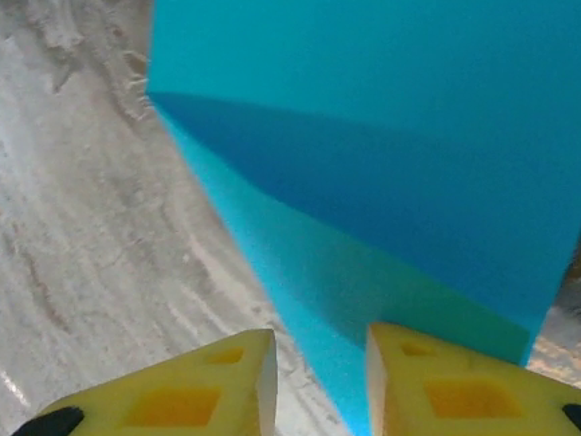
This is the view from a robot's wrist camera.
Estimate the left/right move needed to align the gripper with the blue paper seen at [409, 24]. 1.8 cm to the right
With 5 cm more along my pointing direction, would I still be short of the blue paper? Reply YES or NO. NO
